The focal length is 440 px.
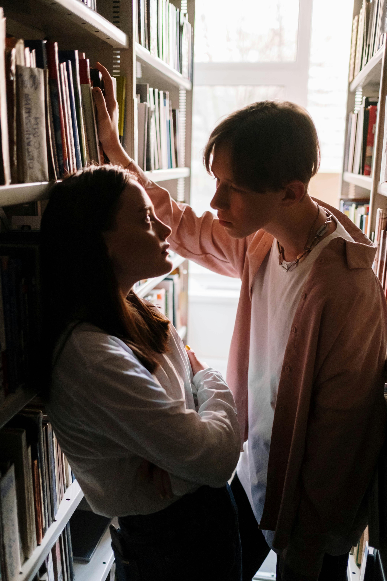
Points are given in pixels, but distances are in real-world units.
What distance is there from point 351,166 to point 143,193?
67.5 inches

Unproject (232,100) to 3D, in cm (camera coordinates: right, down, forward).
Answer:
(29, -140, 325)

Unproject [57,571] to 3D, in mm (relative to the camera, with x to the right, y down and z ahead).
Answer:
(-342, 707, 1104)

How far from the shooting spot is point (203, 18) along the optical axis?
10.4 feet

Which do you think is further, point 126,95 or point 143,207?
point 126,95

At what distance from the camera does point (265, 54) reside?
312 centimetres

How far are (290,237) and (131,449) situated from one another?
0.63 meters

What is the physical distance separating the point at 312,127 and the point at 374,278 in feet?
1.25

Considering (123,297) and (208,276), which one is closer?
(123,297)

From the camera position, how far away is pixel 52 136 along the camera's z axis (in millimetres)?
916

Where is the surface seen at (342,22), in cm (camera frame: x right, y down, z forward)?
(102, -184, 302)

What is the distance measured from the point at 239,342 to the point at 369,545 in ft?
2.01

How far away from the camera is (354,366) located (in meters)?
0.97

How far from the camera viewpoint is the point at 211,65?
3189 millimetres

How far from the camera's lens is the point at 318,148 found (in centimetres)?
107

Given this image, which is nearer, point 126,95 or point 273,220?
point 273,220

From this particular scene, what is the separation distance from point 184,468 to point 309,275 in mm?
502

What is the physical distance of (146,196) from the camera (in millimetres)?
959

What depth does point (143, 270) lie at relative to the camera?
956 millimetres

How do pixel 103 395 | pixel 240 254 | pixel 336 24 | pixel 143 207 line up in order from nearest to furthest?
1. pixel 103 395
2. pixel 143 207
3. pixel 240 254
4. pixel 336 24

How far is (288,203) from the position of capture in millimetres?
1043

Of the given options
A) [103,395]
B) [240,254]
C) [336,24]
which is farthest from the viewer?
[336,24]

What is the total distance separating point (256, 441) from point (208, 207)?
253 cm
